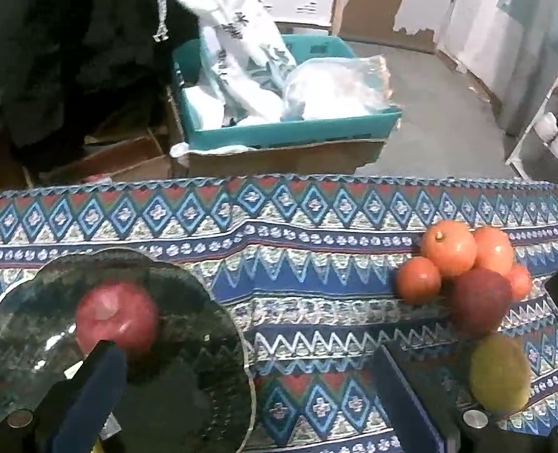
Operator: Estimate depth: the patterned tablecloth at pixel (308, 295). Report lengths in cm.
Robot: The distance from the camera to the patterned tablecloth at pixel (308, 295) is 32.2 cm.
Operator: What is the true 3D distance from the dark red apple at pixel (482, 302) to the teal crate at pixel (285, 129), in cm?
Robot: Measured in 3D, the distance from the dark red apple at pixel (482, 302) to the teal crate at pixel (285, 129) is 35.4 cm.
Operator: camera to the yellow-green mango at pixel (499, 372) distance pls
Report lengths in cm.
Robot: The depth of the yellow-green mango at pixel (499, 372) is 26.5 cm.
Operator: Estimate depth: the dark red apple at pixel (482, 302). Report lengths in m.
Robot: The dark red apple at pixel (482, 302) lies at roughly 0.303 m from the camera.
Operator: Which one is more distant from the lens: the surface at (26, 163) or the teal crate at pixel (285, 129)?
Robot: As for the surface at (26, 163) and the teal crate at pixel (285, 129), the farther away is the surface at (26, 163).
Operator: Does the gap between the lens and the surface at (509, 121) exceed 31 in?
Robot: Yes.
